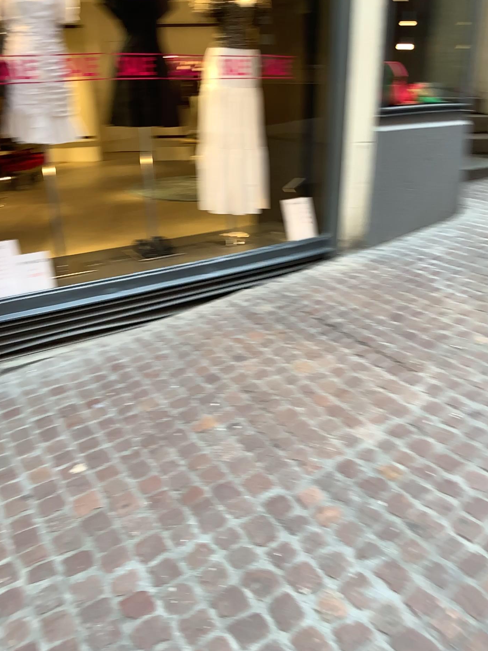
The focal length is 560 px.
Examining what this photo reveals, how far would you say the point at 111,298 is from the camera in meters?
3.32

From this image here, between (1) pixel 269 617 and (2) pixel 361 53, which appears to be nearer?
(1) pixel 269 617

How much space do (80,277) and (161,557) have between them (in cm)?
200

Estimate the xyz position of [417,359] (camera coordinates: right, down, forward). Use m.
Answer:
(0.85, 0.17, 2.75)

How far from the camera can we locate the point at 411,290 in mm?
3454

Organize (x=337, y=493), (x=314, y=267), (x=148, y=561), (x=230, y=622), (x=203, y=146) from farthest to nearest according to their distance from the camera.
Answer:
(x=314, y=267) > (x=203, y=146) > (x=337, y=493) > (x=148, y=561) > (x=230, y=622)

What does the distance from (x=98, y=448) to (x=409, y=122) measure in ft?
10.8

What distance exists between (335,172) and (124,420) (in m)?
2.37

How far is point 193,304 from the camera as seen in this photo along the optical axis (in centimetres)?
357

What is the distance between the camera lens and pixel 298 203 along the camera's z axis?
13.1 ft

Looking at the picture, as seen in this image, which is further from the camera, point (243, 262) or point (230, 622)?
point (243, 262)

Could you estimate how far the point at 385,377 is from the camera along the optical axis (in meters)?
2.63

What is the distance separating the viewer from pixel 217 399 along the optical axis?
8.55 feet

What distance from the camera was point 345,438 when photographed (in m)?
2.28

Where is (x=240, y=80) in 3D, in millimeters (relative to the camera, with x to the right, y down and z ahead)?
(-22, -1637, 3708)

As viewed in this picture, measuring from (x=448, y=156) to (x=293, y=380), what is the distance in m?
2.82

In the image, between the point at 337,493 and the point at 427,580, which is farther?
the point at 337,493

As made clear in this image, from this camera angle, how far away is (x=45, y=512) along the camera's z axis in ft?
6.68

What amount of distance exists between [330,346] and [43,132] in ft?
6.31

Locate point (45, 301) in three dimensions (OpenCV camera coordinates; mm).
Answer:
(-1102, -134, 3113)

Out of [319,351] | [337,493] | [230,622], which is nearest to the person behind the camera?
[230,622]

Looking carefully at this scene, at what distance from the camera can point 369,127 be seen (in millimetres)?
3969

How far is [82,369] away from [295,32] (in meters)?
2.75
